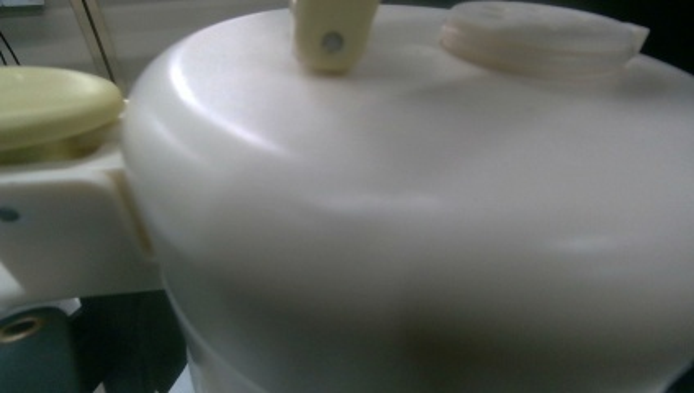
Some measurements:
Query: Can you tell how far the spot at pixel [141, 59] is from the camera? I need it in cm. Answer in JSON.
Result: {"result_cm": 116}
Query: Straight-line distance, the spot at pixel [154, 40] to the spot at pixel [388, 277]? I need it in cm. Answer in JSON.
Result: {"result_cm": 139}
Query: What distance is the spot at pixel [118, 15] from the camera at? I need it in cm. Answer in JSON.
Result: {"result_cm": 107}
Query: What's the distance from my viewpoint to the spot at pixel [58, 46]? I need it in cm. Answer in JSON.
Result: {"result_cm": 100}
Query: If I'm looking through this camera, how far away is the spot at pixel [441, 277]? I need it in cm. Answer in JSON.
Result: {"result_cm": 4}
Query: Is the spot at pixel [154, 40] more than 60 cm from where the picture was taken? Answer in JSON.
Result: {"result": true}
